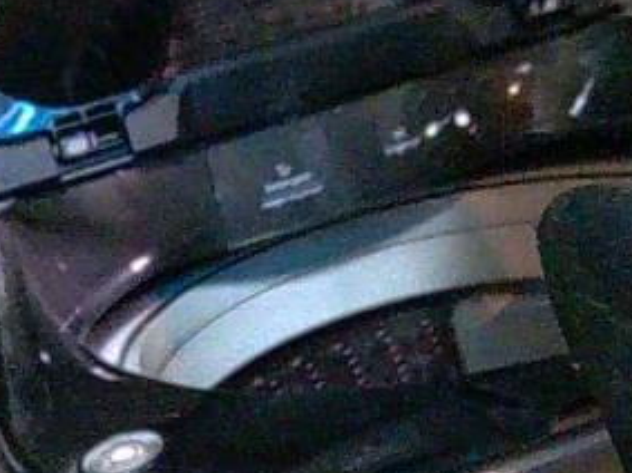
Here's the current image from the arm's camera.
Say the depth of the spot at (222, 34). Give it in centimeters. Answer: 58.3 cm
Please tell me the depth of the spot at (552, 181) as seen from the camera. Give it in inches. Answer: 26.8 in
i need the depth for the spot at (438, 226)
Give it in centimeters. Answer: 66.9 cm
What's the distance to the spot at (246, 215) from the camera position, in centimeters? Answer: 59.4 cm
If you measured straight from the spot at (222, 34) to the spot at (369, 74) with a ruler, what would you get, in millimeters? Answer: 101 mm
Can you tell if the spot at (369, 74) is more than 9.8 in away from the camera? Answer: yes
